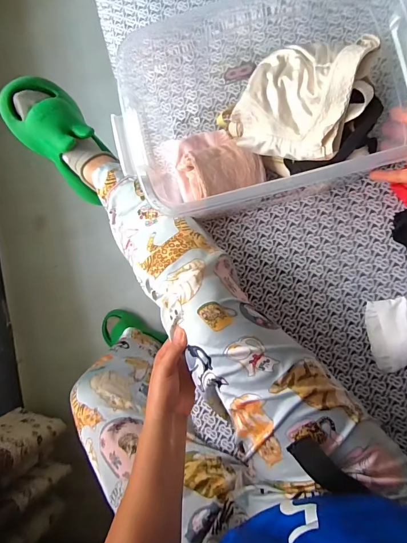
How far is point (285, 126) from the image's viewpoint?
0.450 meters

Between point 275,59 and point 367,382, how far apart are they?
477 mm

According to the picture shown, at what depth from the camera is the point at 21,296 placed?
3.651ft

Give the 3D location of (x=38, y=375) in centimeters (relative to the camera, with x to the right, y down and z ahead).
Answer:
(-51.8, 32.8, 107.8)

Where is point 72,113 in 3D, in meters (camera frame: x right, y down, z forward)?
(-0.234, -0.281, 0.613)

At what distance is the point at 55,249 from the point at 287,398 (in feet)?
3.126

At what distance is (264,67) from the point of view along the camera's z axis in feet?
1.495

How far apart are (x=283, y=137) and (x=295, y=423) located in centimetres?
35.6

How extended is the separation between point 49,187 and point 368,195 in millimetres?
951

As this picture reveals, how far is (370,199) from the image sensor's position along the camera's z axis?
53.3 centimetres

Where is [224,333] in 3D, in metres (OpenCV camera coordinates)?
(0.024, 0.072, 0.398)

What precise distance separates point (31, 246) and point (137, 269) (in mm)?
752

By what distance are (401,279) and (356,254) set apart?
75 millimetres

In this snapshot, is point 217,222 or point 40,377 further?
point 40,377

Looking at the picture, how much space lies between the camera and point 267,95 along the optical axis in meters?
0.448

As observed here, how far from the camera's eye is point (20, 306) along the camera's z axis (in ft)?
3.642

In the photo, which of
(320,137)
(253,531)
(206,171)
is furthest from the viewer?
(206,171)

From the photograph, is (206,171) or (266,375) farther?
(206,171)

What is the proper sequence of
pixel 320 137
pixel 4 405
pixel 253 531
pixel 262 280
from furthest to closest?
pixel 4 405, pixel 262 280, pixel 320 137, pixel 253 531

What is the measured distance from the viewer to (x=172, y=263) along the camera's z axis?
18.03 inches

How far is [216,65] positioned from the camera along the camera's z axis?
57.9 cm

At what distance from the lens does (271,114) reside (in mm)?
450
